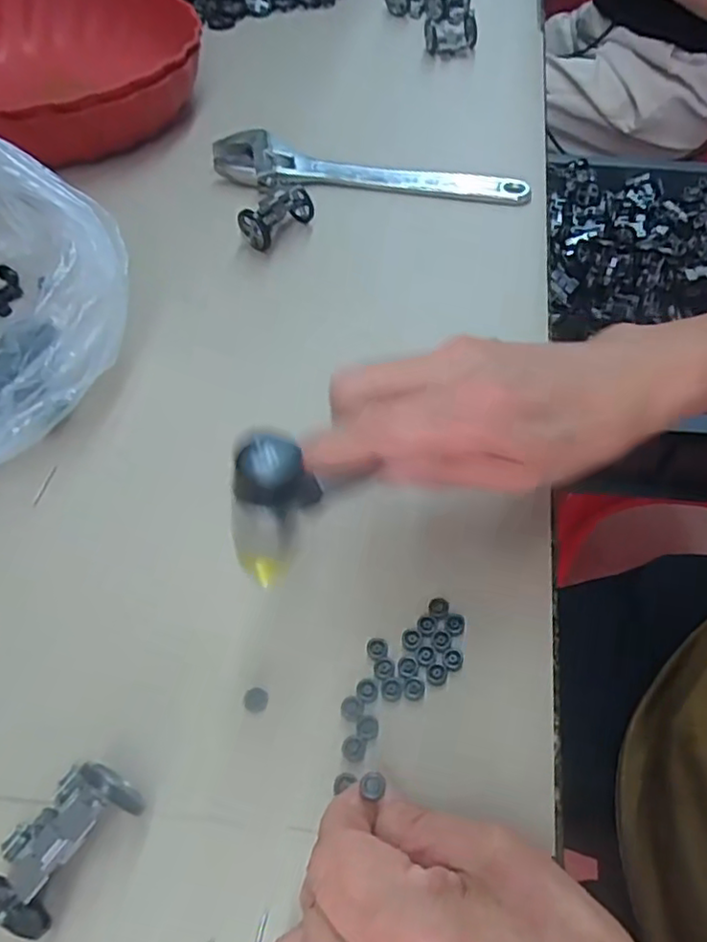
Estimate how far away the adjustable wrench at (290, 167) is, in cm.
47.9
